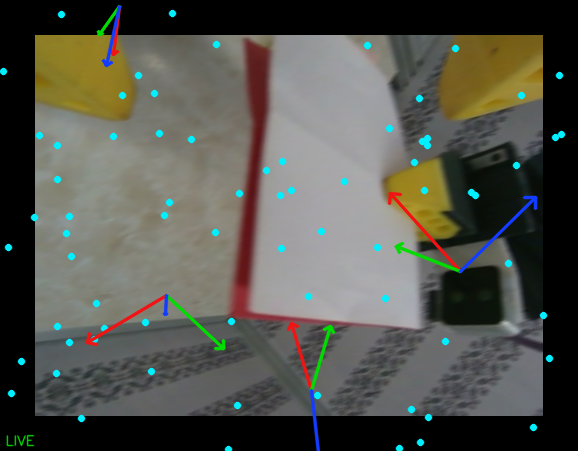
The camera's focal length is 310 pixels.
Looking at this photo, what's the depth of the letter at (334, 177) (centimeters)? ~15.6 centimetres
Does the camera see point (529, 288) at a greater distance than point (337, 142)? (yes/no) Yes
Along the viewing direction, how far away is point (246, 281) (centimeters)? ~11.2 centimetres
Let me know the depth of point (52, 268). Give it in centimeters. ~39.2 centimetres
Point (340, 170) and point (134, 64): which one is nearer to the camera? Point (340, 170)
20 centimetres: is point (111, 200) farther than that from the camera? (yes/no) Yes
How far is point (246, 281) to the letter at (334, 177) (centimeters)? ~7.3 centimetres
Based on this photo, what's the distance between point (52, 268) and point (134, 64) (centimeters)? ~27.1 centimetres
